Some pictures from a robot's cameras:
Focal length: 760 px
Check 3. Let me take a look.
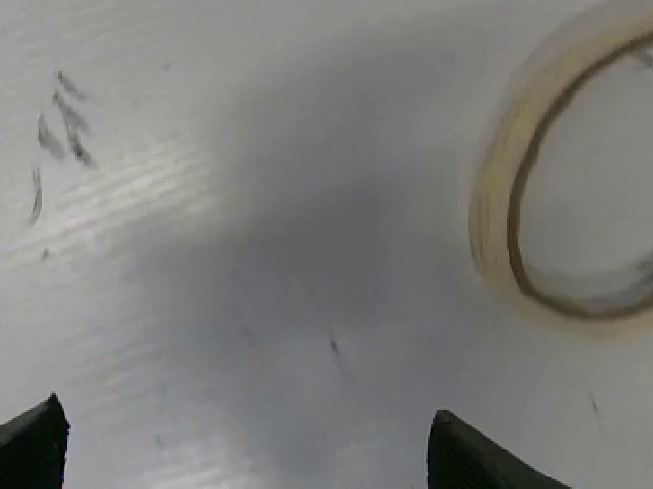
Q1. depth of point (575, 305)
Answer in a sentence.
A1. It's roughly 23.1 cm from the lens.

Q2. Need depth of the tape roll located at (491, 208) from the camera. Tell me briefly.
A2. About 21.6 cm.

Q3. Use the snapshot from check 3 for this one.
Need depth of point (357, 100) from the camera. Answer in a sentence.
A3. I'd estimate 22.3 cm.

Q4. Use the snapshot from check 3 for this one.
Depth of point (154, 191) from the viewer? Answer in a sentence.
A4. The camera is 22.0 cm from point (154, 191).

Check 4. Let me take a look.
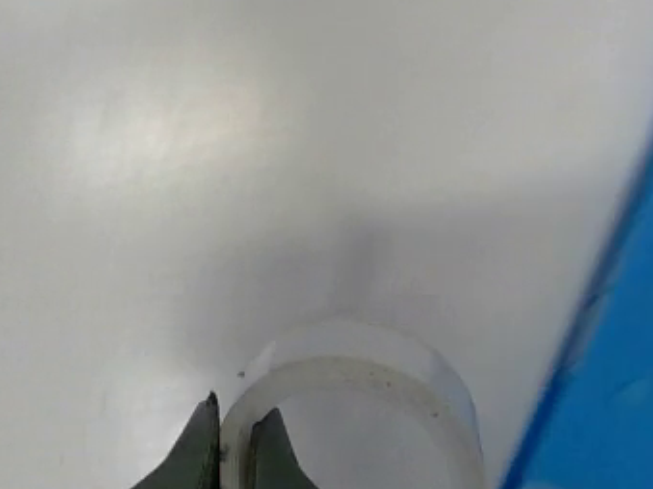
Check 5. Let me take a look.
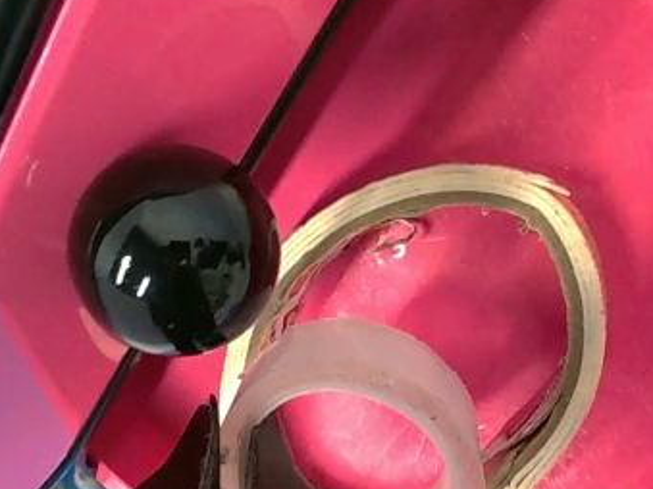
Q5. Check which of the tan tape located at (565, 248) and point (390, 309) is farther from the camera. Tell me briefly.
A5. Looks like point (390, 309).

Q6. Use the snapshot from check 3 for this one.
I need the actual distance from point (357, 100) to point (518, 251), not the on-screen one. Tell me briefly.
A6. About 6.5 cm apart.

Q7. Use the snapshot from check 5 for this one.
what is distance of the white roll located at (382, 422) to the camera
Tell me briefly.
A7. Looks like 18.4 cm.

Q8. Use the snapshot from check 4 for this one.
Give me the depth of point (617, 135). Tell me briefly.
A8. About 24.8 cm.

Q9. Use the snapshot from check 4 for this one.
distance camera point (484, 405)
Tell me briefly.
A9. Roughly 24.8 cm from the viewpoint.

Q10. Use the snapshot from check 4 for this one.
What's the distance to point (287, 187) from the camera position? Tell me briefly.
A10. Somewhere near 23.9 cm.

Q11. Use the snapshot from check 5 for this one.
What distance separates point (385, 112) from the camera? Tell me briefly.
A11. Estimated at 17.3 cm.

